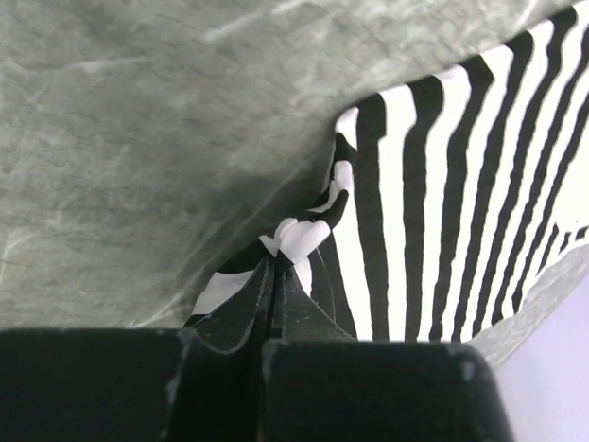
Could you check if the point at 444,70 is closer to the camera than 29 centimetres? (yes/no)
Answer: Yes.
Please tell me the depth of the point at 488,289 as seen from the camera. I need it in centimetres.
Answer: ~43.3 centimetres.
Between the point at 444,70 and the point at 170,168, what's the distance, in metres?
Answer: ~0.161 metres.
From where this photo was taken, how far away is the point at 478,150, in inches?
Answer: ~10.6 inches.
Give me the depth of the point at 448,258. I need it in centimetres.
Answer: ~33.9 centimetres.
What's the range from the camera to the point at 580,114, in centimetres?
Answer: ~31.9 centimetres.
